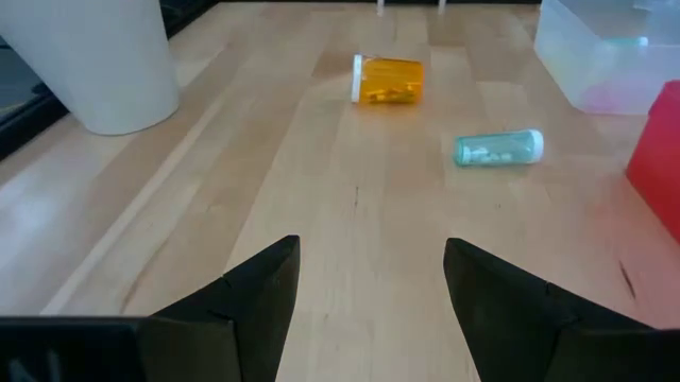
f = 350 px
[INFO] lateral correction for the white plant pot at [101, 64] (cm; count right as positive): -20.9
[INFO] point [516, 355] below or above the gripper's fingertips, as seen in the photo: below
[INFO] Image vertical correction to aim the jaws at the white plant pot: up
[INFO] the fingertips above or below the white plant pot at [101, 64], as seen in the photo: below
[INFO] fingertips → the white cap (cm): 26.6
